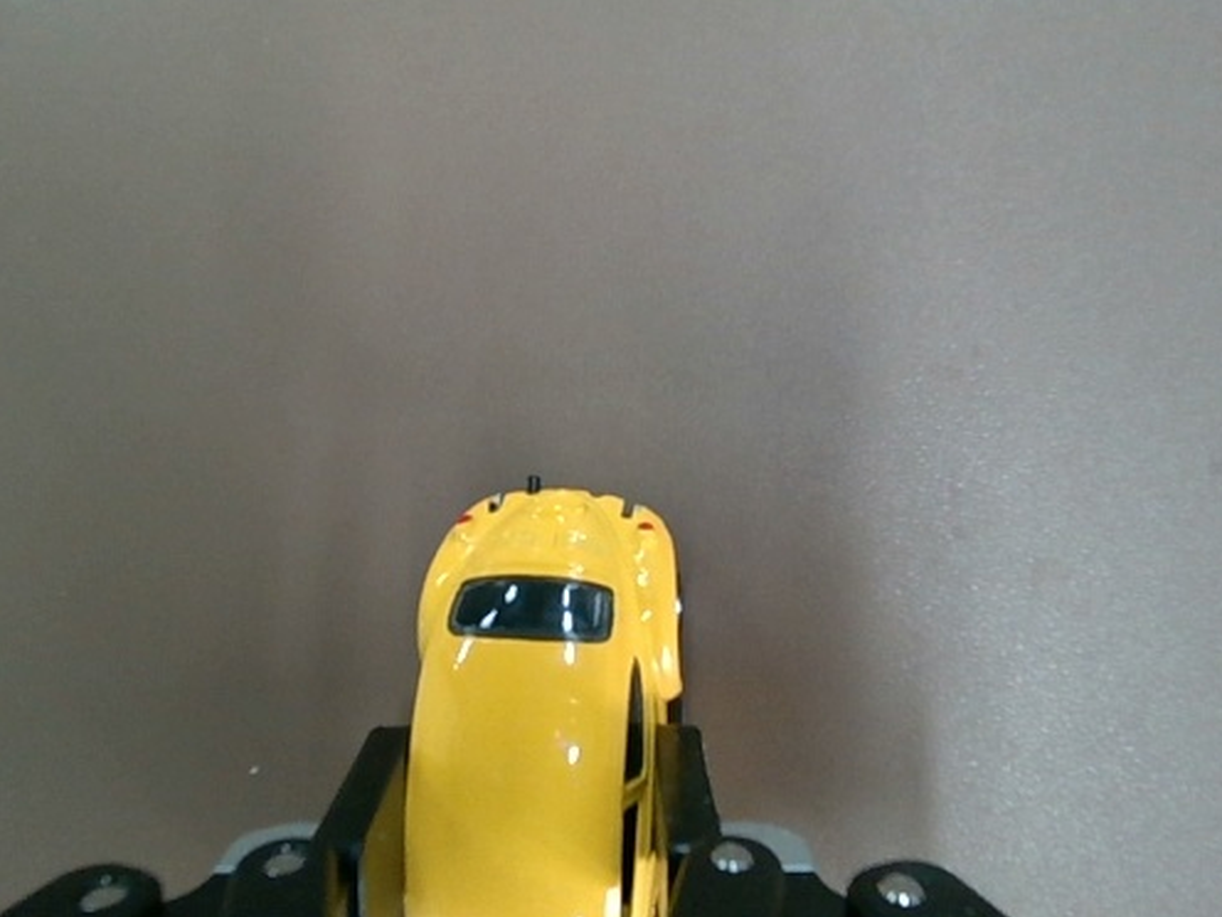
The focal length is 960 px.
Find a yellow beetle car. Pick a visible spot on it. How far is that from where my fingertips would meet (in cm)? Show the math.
Where the fingertips would meet: pixel (531, 778), depth ≈ 16.4 cm
Yellow beetle car: pixel (548, 605), depth ≈ 14.3 cm
Forward = object depth - fingertip depth = 14.3 - 16.4 = -2.1 cm
Right of the fingertips ≈ 0.4 cm
Down from the fingertips ≈ -3.4 cm
Straight-line distance = √(forward² + right² + down²) = √((-2.1)² + 0.4² + (-3.4)²) = 4.0 cm
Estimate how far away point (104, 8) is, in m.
0.221
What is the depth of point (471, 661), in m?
0.141
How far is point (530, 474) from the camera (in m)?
0.185
